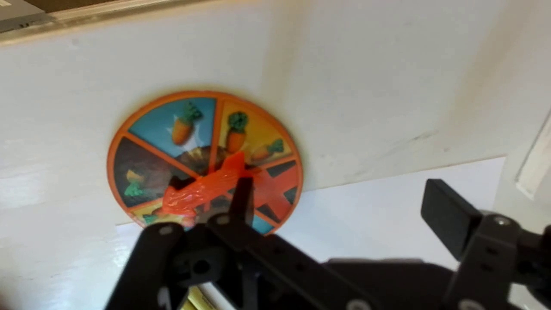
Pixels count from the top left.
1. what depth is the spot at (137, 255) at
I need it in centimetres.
Its depth is about 9.5 centimetres.
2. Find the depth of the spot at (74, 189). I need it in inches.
Maybe 6.3 inches.
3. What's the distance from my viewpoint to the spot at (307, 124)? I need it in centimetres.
15.3 centimetres, roughly.
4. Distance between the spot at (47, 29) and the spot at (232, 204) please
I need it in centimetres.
About 10.0 centimetres, straight-line.
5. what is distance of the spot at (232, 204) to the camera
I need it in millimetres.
Approximately 129 millimetres.
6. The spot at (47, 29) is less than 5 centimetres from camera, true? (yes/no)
no
